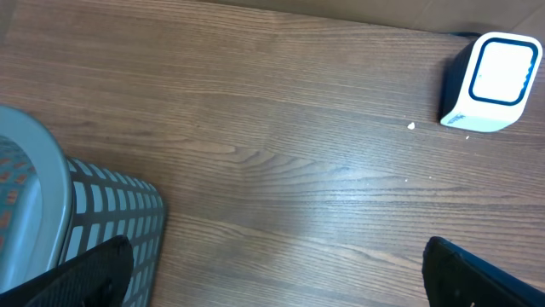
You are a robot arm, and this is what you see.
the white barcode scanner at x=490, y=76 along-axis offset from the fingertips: 318 millimeters
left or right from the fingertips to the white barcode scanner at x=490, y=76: right
